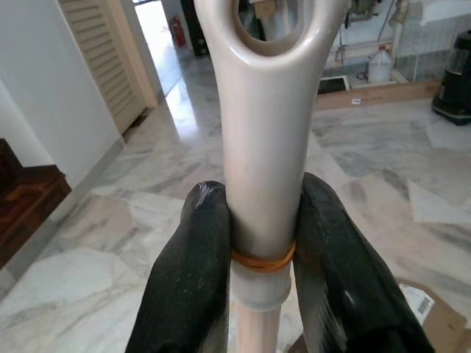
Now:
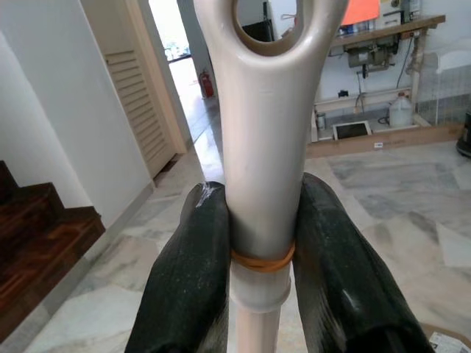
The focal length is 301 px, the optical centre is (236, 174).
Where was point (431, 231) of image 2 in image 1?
[402, 188]
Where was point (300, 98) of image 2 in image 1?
on the gripper
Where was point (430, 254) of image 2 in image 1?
[401, 211]
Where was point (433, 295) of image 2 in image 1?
[401, 249]
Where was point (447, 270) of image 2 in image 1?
[415, 226]
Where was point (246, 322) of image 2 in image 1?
on the gripper
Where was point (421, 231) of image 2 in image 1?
[393, 188]
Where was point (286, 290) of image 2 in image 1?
on the gripper
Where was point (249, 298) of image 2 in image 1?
on the gripper
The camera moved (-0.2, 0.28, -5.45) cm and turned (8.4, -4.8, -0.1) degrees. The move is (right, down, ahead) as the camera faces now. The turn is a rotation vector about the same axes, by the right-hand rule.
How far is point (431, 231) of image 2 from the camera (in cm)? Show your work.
In image 1: (402, 188)
Lens distortion: small
Without the rotation = (402, 188) rotated by (-8.4, 4.8, 0.1) degrees = (440, 235)
Disparity in x = 440 - 431 = 9 px, too small to triangulate
Depth by eye ≈ 111.2 cm
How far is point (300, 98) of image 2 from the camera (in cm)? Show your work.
In image 1: it moves with the camera, so can't triangulate
Depth by eye ≈ 6.5 cm
